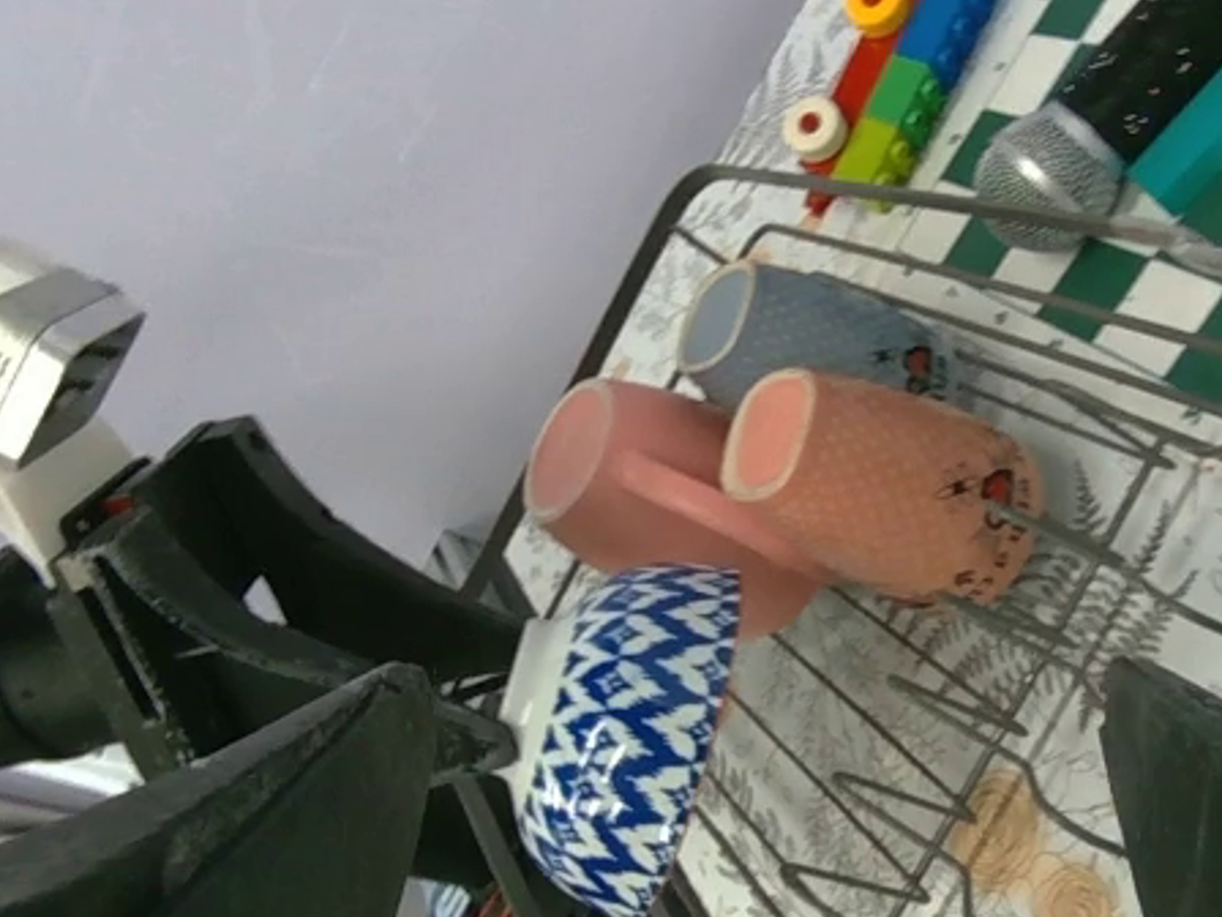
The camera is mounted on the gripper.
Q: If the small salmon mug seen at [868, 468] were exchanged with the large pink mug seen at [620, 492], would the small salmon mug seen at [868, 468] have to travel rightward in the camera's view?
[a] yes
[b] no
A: b
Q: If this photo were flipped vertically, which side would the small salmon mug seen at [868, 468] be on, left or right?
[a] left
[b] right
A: b
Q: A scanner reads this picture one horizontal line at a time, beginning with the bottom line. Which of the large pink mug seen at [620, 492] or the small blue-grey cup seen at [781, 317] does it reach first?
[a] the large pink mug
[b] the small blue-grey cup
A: a
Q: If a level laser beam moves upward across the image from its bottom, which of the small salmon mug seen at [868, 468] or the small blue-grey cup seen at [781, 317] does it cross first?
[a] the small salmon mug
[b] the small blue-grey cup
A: a
